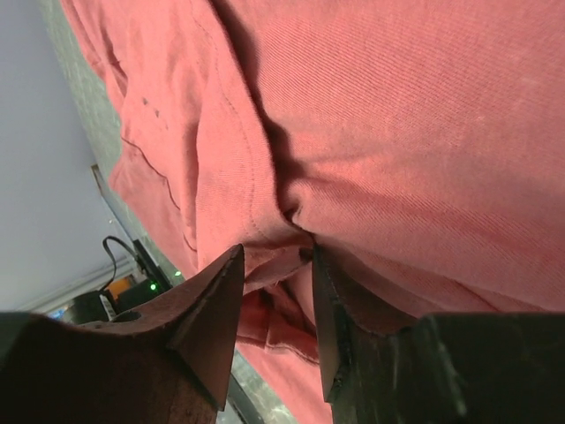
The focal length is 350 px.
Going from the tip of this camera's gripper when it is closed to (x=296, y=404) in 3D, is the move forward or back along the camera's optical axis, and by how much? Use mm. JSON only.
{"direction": "forward", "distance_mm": 75}

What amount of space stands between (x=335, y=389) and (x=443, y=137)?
0.059m

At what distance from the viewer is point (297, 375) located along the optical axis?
0.212 m

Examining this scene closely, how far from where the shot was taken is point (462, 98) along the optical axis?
0.213 feet

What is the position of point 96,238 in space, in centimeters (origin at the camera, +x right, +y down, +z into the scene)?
(-43.9, 6.5, 78.3)

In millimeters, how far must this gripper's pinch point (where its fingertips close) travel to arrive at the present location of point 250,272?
16

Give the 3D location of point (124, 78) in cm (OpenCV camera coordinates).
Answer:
(-11.4, -9.1, 23.8)

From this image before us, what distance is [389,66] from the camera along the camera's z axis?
0.075 metres

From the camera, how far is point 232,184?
145mm

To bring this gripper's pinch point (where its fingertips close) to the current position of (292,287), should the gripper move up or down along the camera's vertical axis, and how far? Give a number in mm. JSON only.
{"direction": "down", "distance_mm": 21}

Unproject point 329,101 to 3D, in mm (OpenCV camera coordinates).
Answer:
(11, -29, 92)

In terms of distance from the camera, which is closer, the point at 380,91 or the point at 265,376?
the point at 380,91

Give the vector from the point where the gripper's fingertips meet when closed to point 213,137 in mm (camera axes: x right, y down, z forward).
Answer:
(-28, -50, 3)

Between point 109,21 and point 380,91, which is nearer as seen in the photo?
point 380,91

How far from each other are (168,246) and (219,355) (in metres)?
0.219

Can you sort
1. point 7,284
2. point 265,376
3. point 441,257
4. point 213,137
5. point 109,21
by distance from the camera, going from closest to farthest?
point 441,257, point 213,137, point 109,21, point 265,376, point 7,284

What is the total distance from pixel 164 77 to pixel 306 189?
113 millimetres

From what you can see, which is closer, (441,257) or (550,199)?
(550,199)

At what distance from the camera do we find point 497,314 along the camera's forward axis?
0.034 metres

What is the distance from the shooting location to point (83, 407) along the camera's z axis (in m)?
0.043

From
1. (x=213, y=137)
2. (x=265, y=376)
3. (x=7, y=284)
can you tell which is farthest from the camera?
(x=7, y=284)

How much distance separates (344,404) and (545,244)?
0.165 feet

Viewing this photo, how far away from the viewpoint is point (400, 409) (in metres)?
0.043

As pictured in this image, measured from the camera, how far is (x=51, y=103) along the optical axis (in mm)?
550

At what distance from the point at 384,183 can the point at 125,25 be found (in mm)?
190

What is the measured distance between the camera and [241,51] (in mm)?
120

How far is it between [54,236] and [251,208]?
0.742 metres
